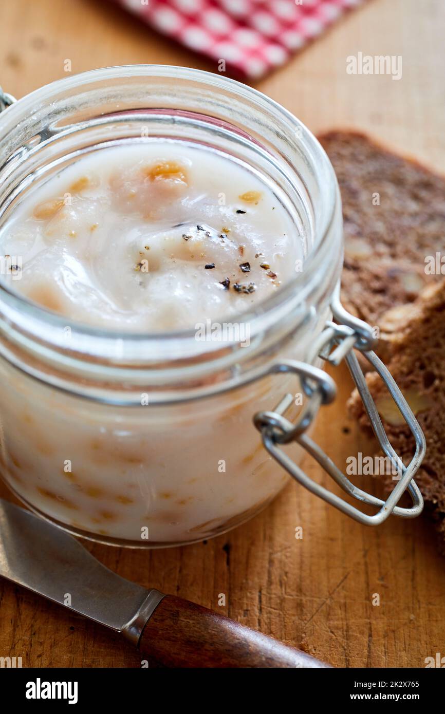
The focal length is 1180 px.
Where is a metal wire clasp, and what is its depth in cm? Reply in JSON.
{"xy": [324, 393], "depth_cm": 24.3}
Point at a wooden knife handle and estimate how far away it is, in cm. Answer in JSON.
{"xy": [211, 640], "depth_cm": 27.1}
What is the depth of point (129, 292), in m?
0.266
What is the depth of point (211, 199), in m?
0.284
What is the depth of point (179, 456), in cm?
25.8
